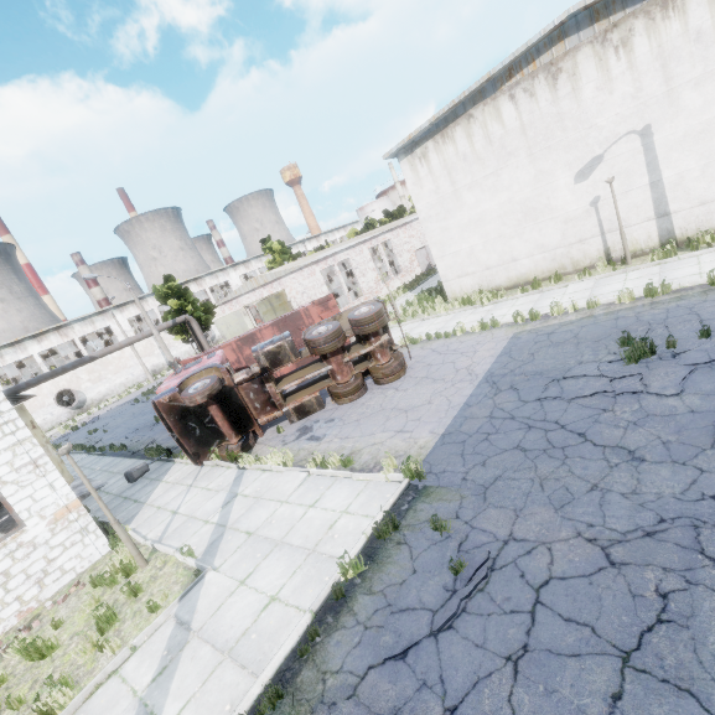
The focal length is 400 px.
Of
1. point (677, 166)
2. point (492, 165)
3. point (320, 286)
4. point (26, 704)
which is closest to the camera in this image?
point (26, 704)

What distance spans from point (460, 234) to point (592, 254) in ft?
19.1

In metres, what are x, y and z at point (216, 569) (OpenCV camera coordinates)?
(-2.86, 4.29, 8.07)

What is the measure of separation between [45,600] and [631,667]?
480 inches

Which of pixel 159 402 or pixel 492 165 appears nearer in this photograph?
pixel 159 402

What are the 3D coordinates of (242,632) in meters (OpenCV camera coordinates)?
(-1.81, 4.33, 6.26)

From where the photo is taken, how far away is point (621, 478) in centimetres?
595

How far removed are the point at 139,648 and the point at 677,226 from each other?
19.9 m

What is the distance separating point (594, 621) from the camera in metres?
4.33

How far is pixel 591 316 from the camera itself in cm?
1207

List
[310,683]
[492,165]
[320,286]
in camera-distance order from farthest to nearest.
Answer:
[320,286] > [492,165] > [310,683]

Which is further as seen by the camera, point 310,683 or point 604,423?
point 604,423

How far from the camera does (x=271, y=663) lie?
5.36 metres

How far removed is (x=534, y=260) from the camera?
1782cm

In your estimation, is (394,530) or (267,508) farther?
(267,508)

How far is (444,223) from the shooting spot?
1944 centimetres

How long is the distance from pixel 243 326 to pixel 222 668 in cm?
2979

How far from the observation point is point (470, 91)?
51.9 feet

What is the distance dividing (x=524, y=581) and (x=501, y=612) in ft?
1.71

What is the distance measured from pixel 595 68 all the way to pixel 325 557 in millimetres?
17743

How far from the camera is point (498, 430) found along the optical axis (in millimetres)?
8477

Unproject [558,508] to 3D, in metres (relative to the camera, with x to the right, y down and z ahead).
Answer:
(3.03, 2.28, 5.93)

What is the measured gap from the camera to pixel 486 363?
1205 centimetres
